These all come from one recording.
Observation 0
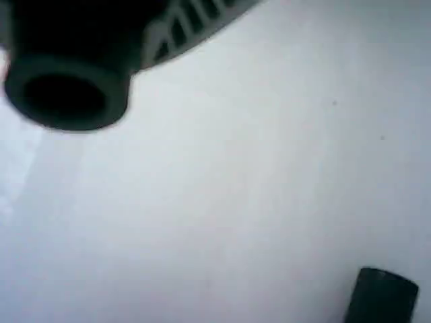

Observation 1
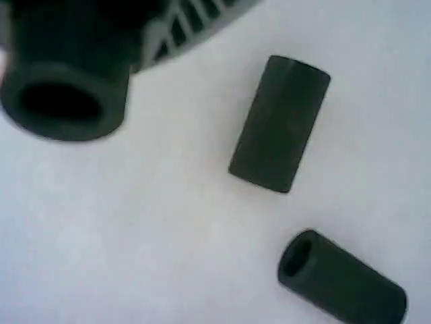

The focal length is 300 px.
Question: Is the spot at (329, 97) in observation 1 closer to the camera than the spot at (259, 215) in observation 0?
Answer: yep

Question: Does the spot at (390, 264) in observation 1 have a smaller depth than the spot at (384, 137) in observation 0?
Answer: yep

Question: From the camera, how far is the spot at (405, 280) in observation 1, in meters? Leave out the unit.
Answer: 0.180

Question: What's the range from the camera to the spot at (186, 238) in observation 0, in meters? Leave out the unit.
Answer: 0.236

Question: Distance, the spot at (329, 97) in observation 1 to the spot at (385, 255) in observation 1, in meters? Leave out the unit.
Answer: 0.103

